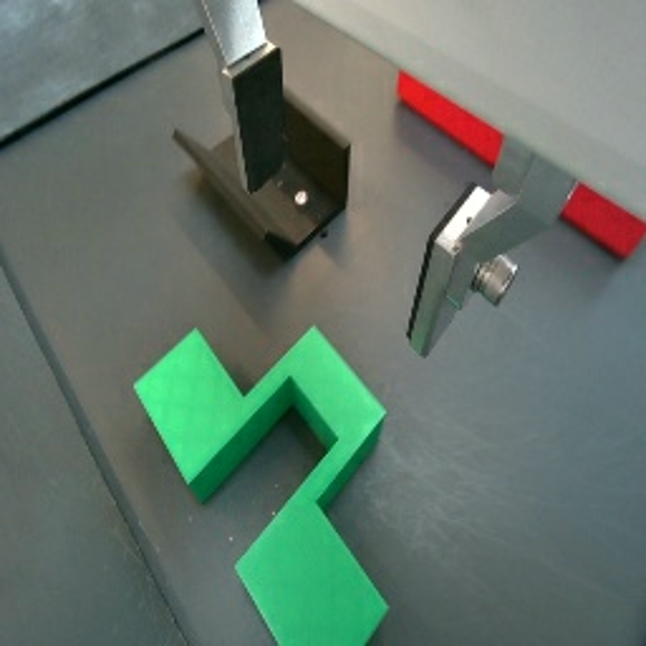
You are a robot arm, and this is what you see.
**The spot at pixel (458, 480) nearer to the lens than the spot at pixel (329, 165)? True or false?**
True.

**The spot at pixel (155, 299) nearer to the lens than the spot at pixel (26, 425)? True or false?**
False.

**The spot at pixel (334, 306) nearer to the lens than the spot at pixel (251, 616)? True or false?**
False.

